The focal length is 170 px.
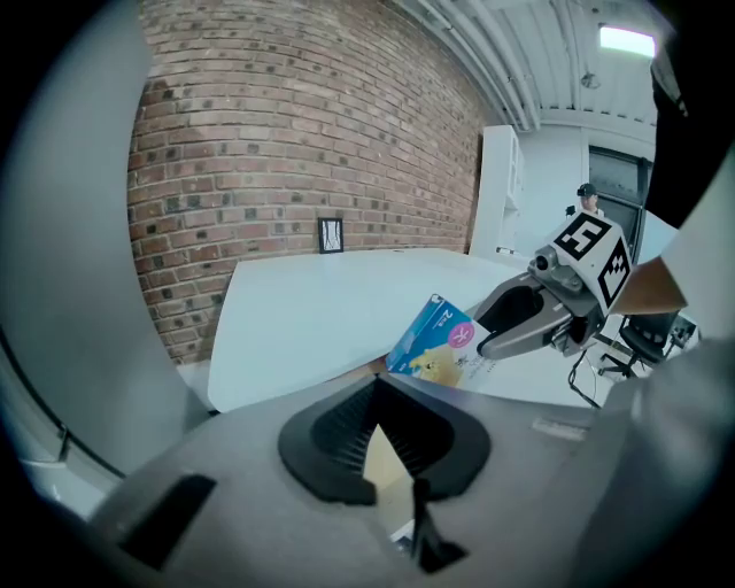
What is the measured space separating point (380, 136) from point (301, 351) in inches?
38.78

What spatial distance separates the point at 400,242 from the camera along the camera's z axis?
102.2 centimetres

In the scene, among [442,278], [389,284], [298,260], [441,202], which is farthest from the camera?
[441,202]

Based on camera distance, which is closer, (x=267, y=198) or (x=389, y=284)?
(x=389, y=284)

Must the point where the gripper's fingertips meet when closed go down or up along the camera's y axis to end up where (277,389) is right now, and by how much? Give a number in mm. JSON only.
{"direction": "down", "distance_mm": 42}

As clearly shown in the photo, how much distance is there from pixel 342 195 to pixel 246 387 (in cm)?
77.2

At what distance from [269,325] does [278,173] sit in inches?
23.47

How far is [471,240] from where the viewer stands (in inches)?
64.11

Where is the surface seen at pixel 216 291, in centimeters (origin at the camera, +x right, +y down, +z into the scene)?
(-58.9, -0.2, 52.4)

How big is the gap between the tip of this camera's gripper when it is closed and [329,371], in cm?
8.9

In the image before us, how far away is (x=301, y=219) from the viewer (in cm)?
64.2

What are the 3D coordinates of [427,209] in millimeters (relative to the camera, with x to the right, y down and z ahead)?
(363, -551, 1073)

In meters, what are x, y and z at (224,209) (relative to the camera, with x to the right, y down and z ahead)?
(-0.512, -0.283, 0.457)

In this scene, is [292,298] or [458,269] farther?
[458,269]

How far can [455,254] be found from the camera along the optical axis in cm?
104.8

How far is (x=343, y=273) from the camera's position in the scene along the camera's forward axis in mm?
489

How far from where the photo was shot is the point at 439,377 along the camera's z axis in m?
0.17

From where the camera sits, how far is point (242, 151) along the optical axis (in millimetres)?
414

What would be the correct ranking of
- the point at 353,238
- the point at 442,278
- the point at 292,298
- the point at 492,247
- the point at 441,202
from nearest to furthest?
the point at 292,298 → the point at 442,278 → the point at 353,238 → the point at 441,202 → the point at 492,247

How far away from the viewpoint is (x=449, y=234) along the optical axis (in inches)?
52.43

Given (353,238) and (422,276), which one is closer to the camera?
(422,276)

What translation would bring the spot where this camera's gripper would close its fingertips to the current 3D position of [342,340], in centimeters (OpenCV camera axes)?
(-4.9, 1.1, 11.4)

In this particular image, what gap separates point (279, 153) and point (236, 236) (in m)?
0.34

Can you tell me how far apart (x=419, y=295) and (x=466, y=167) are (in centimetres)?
151.0

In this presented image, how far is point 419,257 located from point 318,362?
0.73m

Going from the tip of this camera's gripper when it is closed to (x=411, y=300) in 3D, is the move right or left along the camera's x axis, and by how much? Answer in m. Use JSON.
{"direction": "right", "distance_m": 0.072}

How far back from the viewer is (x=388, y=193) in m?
0.85
